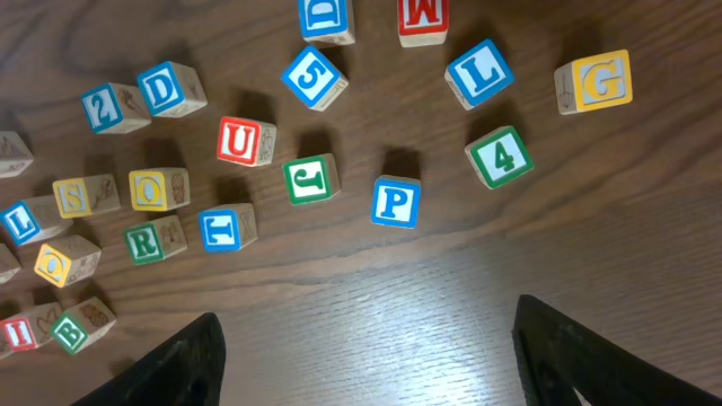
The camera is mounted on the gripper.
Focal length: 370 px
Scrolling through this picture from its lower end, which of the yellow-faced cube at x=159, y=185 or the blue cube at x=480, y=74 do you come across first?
The yellow-faced cube.
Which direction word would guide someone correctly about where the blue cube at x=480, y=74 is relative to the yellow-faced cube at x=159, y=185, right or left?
Right.
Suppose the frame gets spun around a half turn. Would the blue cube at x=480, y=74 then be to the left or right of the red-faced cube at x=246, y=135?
Left.
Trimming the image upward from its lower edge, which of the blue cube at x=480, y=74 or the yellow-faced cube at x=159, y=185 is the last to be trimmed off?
The blue cube.
